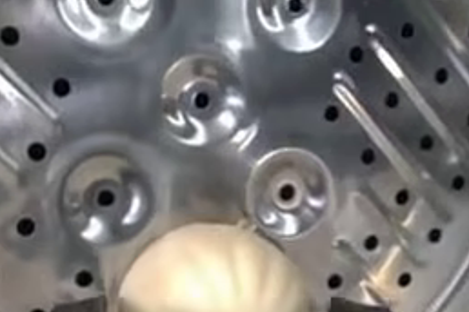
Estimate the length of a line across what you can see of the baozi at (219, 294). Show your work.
Real span ≈ 7.4 cm
Edges: (119, 294), (306, 294)
Span in pixels = 306 − 119 = 187 px
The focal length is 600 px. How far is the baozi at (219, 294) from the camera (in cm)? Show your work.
Depth = focal length × real span / span in pixels = 600 × 7.4 / 187 = 23.7 cm
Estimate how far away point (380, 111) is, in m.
0.239
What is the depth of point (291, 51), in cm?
22.5
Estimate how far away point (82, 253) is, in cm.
22.0
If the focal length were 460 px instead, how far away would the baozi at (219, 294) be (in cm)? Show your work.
Depth = focal length × real span / span in pixels = 460 × 7.4 / 187 = 18.2 cm
